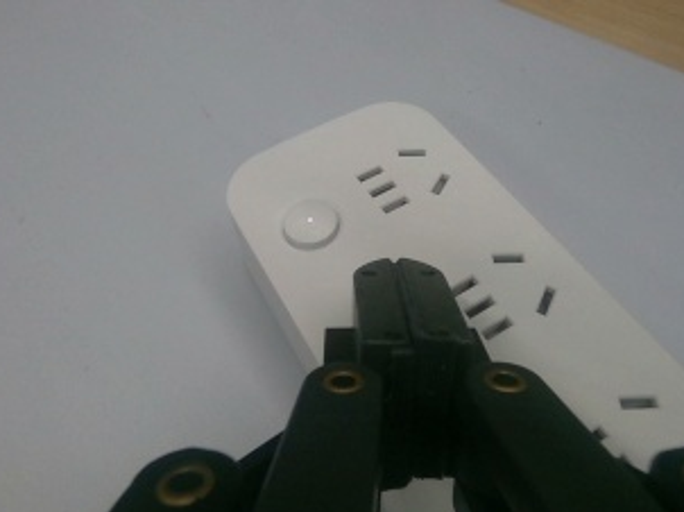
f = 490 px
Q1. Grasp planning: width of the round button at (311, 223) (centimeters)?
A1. 1.5 cm.

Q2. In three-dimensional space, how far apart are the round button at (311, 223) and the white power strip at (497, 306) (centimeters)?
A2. 5.0 cm.

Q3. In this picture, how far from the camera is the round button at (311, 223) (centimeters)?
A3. 12.7 cm.

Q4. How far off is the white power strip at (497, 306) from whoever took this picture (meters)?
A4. 0.114 m.

